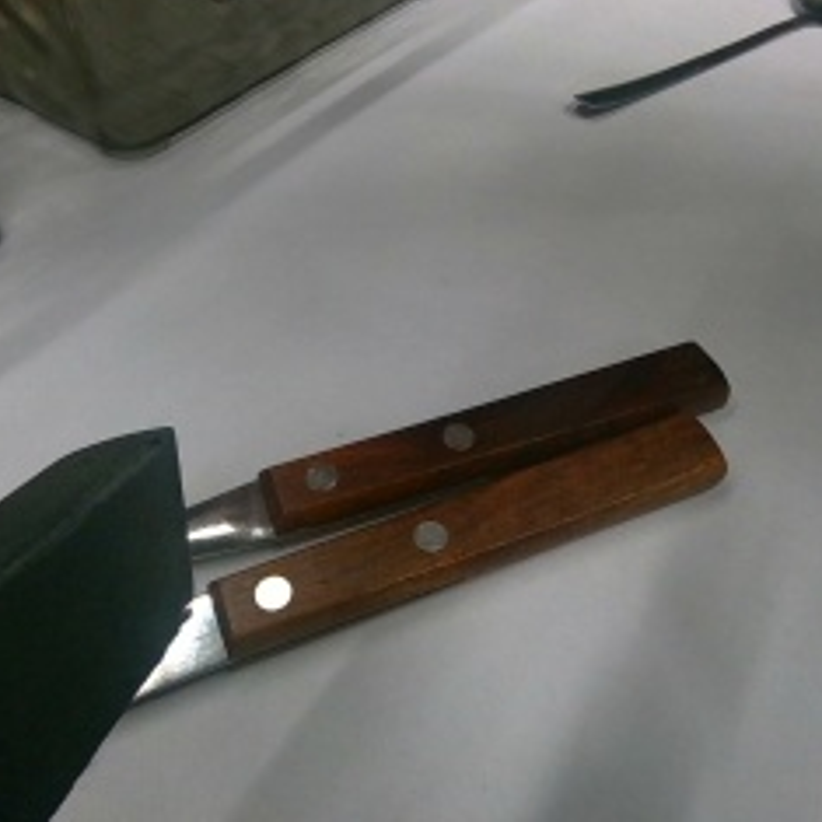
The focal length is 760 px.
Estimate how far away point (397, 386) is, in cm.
16.7
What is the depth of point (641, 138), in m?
0.239
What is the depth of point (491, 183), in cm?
21.5
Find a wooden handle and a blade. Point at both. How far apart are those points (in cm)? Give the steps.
Wooden handle: at (355, 575), depth ~ 12.8 cm
Blade: at (194, 655), depth ~ 12.1 cm
Difference in the image plane ~ 2.7 cm
Depth difference = 12.8 - 12.1 = 0.7 cm
Distance = sqrt(difference in the image plane**2 + depth difference**2) = sqrt(2.7**2 + 0.7**2) = 2.8 cm
